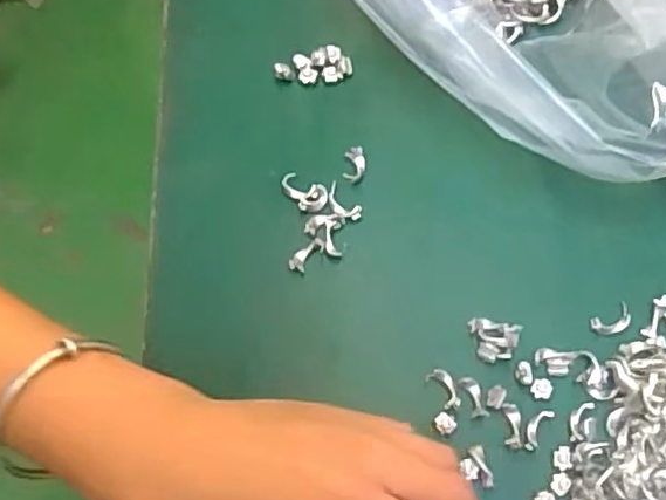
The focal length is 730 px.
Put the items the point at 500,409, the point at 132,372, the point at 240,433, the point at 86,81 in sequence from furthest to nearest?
the point at 86,81
the point at 500,409
the point at 132,372
the point at 240,433

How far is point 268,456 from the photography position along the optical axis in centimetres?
24.9

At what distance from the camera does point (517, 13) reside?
40.2cm

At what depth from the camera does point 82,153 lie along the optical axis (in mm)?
1359

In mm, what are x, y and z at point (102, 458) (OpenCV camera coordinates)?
(-79, 72, 261)

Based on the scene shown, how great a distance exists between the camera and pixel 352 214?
36.6 cm

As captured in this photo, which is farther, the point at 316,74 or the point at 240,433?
the point at 316,74

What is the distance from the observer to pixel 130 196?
138.5 centimetres

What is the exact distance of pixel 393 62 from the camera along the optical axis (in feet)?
1.312

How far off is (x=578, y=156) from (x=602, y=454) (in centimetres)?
13.2

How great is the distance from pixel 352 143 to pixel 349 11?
0.083 m

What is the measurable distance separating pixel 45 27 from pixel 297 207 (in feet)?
3.710

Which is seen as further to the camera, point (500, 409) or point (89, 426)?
point (500, 409)

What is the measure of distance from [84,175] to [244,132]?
1060 millimetres

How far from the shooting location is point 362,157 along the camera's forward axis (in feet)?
1.240

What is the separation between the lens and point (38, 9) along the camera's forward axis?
4.414 ft

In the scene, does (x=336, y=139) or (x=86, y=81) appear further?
(x=86, y=81)

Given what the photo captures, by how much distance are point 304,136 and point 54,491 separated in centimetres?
93.5

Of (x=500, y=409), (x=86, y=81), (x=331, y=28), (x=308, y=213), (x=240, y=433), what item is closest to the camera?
(x=240, y=433)

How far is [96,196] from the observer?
4.518ft

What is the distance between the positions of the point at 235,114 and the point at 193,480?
0.674ft

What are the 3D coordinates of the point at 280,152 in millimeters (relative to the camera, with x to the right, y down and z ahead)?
(-26, -50, 380)

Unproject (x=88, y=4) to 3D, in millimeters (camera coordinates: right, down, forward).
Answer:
(-430, -437, 1350)
